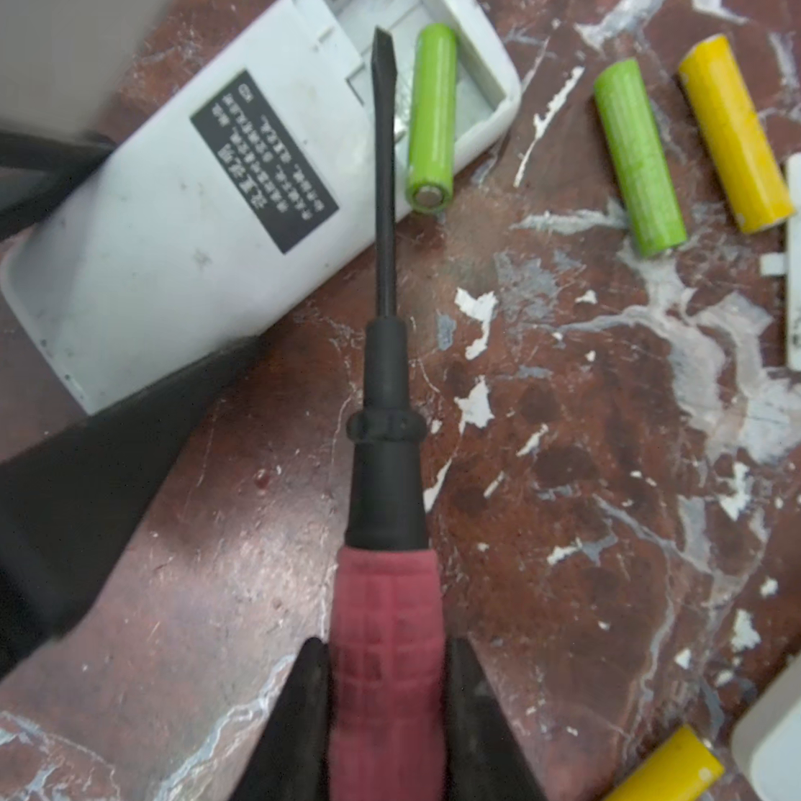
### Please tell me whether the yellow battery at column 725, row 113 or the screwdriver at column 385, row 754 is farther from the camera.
yellow battery

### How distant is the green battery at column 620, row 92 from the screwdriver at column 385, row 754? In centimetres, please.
13.7

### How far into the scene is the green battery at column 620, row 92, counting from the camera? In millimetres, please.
116

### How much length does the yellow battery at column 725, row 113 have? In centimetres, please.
4.3

